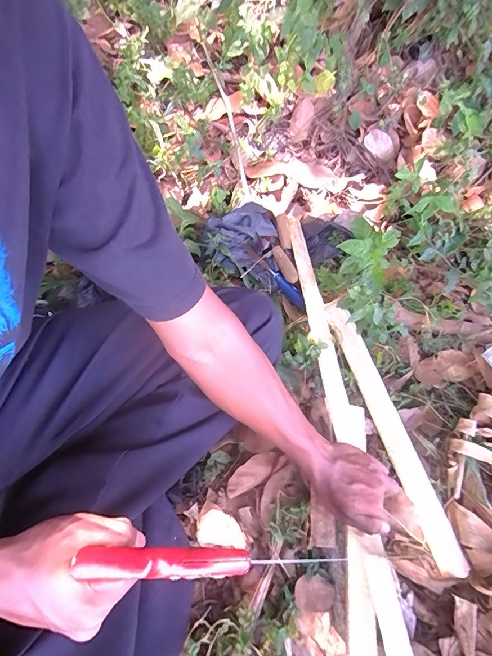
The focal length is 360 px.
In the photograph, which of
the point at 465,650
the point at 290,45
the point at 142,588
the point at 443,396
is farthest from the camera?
the point at 290,45

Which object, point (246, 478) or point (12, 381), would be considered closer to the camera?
point (12, 381)

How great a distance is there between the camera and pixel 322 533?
494 mm

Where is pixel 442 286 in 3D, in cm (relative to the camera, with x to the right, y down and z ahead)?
(43.0, -9.2, 78.4)

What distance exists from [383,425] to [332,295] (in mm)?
269

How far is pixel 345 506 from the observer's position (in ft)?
1.484

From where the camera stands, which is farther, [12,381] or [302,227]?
[302,227]

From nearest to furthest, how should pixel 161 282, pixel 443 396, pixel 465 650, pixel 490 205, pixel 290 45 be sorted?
pixel 161 282 → pixel 465 650 → pixel 443 396 → pixel 290 45 → pixel 490 205

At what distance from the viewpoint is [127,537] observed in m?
0.271

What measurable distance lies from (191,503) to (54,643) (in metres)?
0.220

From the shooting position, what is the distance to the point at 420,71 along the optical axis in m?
0.947

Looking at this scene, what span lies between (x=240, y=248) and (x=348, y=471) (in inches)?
17.72

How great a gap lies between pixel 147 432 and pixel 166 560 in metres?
0.163

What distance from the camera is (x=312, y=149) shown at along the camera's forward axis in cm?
89.2

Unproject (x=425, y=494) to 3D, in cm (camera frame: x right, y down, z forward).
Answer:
(27.7, 25.8, 55.4)

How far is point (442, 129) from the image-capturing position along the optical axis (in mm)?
883

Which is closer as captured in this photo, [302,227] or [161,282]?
[161,282]

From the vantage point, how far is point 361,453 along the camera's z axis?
19.69 inches

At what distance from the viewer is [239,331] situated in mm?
374

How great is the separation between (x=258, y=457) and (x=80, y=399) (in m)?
0.265

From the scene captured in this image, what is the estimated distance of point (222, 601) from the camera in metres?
0.459

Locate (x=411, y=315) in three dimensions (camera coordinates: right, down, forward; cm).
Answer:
(32.8, -2.5, 71.1)
